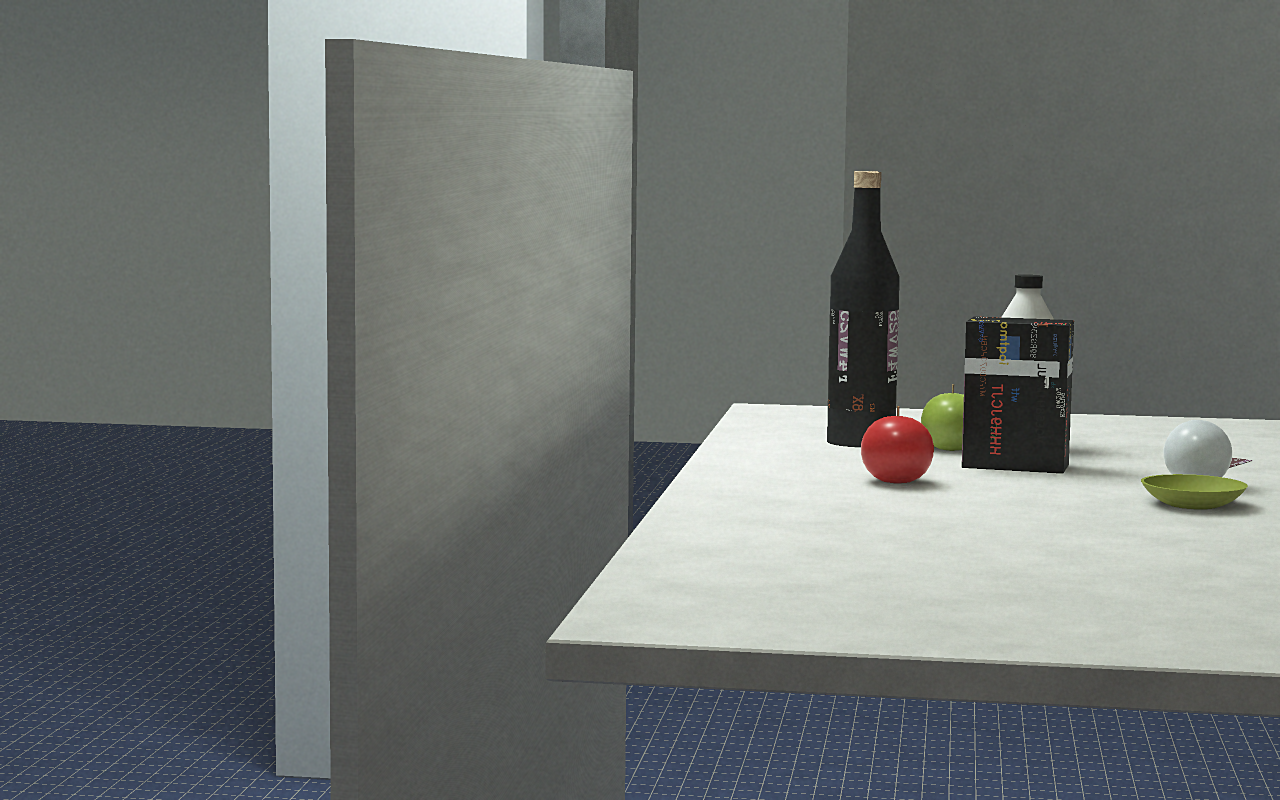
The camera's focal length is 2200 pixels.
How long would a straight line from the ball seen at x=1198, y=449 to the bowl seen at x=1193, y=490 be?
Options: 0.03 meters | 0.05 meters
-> 0.05 meters
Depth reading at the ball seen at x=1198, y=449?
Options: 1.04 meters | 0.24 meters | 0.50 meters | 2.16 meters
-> 2.16 meters
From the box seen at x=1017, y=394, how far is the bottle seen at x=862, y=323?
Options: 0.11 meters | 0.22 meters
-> 0.22 meters
